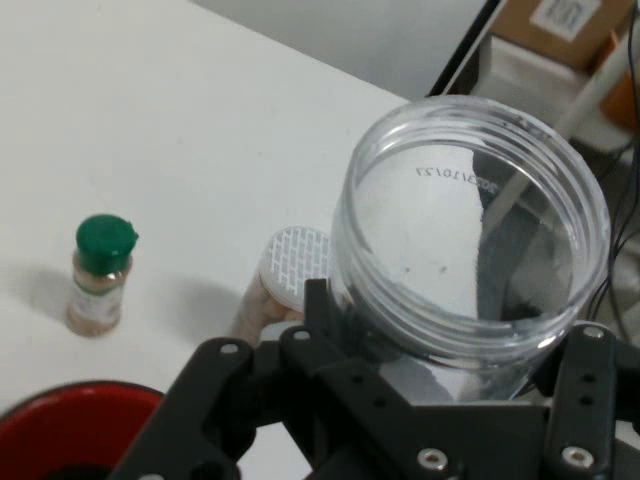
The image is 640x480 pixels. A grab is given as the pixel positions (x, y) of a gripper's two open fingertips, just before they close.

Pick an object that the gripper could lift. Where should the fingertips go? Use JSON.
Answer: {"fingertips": [[55, 257], [147, 269]]}

